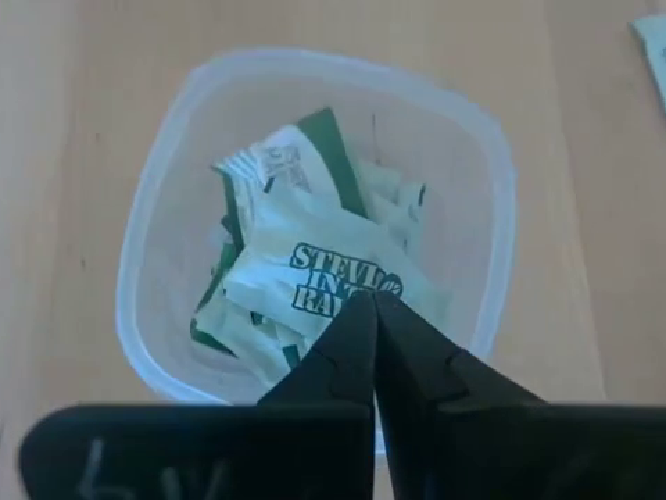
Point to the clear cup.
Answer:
(157,209)

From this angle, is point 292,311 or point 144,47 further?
point 144,47

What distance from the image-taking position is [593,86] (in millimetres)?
179

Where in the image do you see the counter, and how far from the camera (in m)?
(4, 209), 0.150 m

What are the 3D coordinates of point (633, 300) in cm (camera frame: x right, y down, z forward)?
(10.8, 1.8, 16.2)

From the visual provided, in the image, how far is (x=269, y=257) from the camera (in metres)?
0.109

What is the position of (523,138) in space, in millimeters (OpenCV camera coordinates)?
(73, -43, 172)

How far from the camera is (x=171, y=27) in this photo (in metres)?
0.170

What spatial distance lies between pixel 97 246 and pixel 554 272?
0.161 meters

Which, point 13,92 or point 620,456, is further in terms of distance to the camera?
point 13,92

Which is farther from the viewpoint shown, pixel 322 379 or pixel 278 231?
pixel 278 231

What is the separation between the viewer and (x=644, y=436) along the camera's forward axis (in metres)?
0.034

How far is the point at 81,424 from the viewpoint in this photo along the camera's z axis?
1.28 inches

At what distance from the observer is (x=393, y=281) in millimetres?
111

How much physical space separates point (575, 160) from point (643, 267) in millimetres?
46

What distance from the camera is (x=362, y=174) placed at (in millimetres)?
126

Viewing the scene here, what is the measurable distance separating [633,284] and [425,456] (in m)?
0.139

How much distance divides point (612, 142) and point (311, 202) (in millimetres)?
133

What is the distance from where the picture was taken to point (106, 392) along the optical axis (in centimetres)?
14.1
